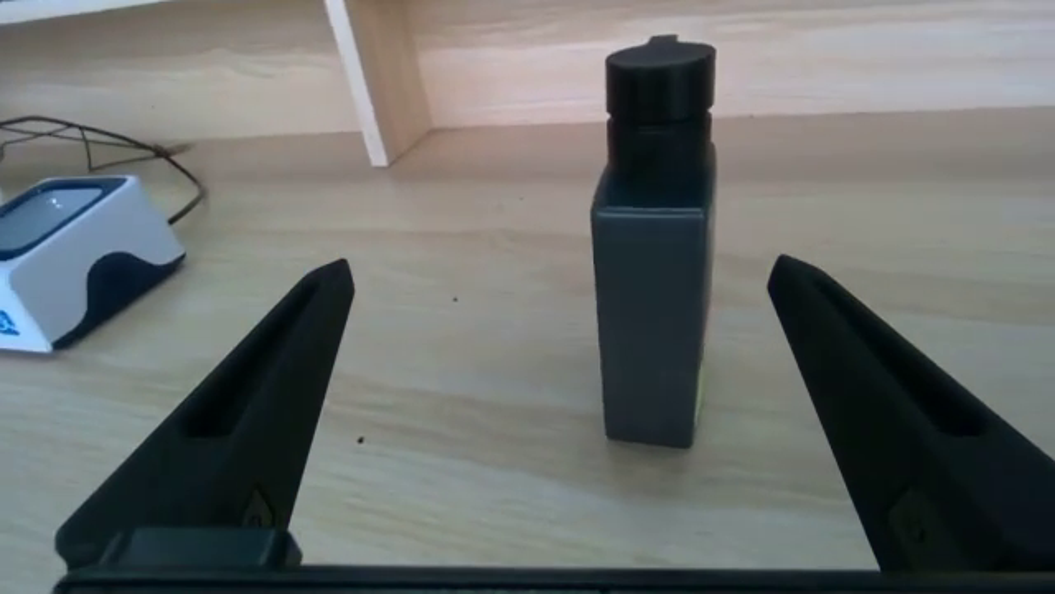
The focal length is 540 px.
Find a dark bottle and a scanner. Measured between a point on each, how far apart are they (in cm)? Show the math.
Dark bottle: at (655, 282), depth ≈ 16.5 cm
Scanner: at (75, 256), depth ≈ 33.3 cm
Offset across the image ≈ 32.3 cm
Depth offset = 33.3 - 16.5 = 16.8 cm
Straight-line distance = √(offset across the image² + depth offset²) = √(32.3² + 16.8²) = 36.4 cm
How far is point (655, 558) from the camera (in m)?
0.174
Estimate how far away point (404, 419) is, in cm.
23.8
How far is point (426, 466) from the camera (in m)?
0.216
